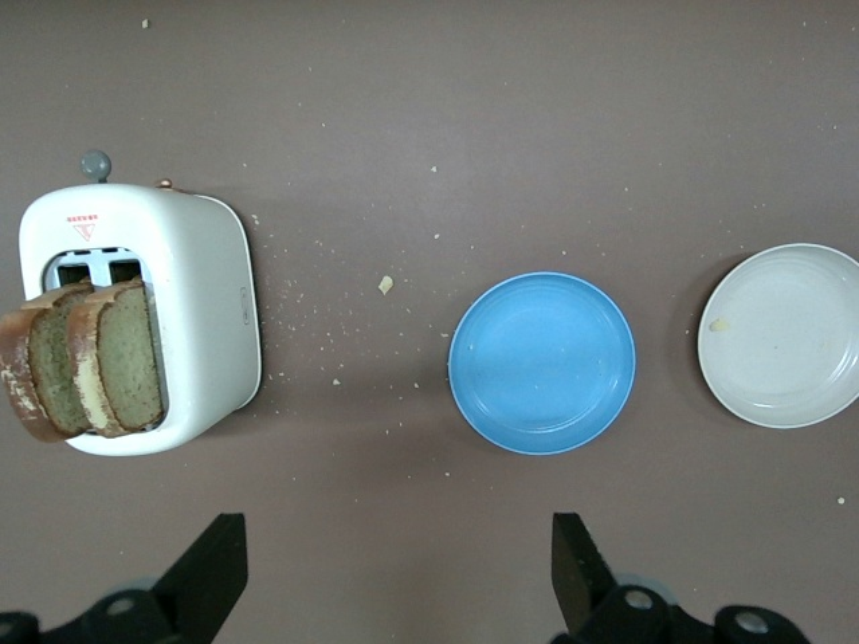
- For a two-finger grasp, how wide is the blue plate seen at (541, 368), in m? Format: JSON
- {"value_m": 0.200}
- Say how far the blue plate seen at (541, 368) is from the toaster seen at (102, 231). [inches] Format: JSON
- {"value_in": 17.0}
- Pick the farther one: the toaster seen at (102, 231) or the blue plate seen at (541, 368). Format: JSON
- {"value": "blue plate"}
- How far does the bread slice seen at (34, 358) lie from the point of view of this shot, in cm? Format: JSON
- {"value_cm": 34.8}
